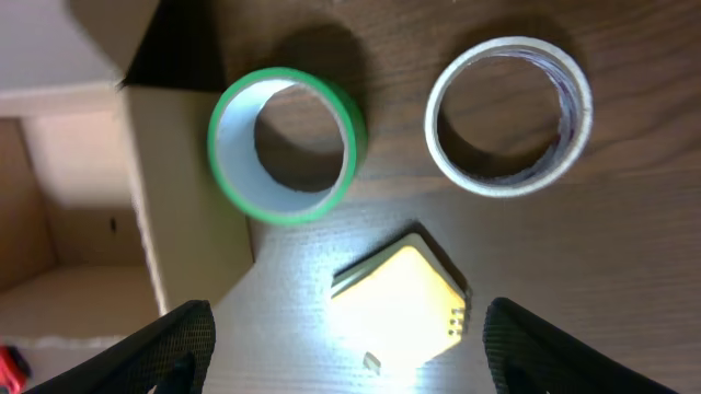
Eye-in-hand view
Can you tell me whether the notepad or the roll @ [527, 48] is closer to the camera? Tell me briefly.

The roll, by the look of it.

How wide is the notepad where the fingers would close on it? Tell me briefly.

Approximately 84 mm.

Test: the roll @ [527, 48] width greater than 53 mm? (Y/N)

Y.

